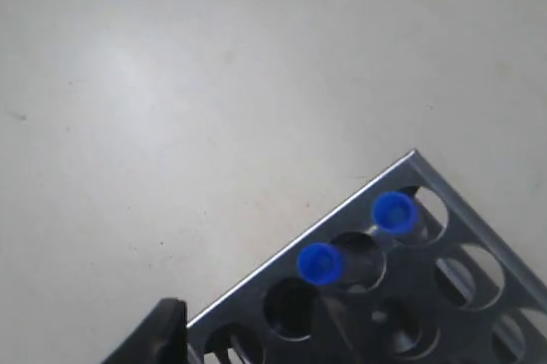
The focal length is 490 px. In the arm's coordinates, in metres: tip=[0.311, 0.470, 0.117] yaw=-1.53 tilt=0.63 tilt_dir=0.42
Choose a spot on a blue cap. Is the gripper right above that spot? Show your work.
Blue cap: pixel (319, 259)
Spot straight below the gripper: (285, 328)
Error right in the image ≈ 0.015 m
Error up in the image ≈ 0.019 m
Image right, in the arm's axes = (cos(yaw), sin(yaw)) = (cos(-1.53), sin(-1.53)) = (0.041, -0.999)
Image up, in the arm's axes = (-sin(yaw), cos(yaw)) = (0.999, 0.041)
Move = error right × image right + error up × image up = 0.015 × (0.041, -0.999) + 0.019 × (0.999, 0.041) = (0.020, -0.014) m
Target = tip + move = (0.311, 0.470) + (0.020, -0.014) = (0.331, 0.456) m
Distance to move = √(0.020² + (-0.014)²) = 0.024 m
Lined up (within 0.02 m)? 0.024 ≥ 0.02, so no
